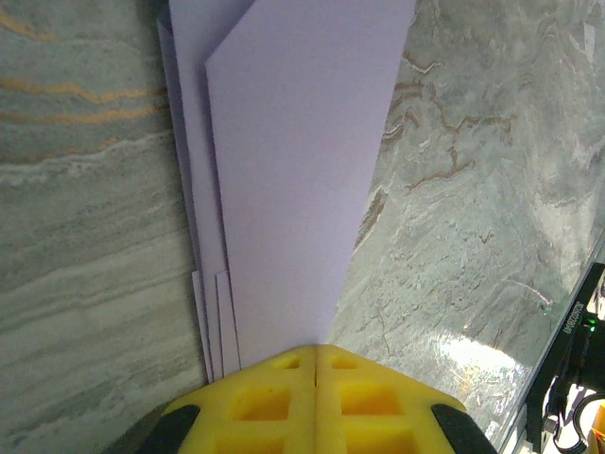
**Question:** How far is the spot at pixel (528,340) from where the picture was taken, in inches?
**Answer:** Measured from the camera, the spot at pixel (528,340) is 9.8 inches away.

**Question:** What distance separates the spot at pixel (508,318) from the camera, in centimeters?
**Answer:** The spot at pixel (508,318) has a depth from the camera of 20.6 centimeters.

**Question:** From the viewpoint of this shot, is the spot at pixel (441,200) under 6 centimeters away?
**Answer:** No

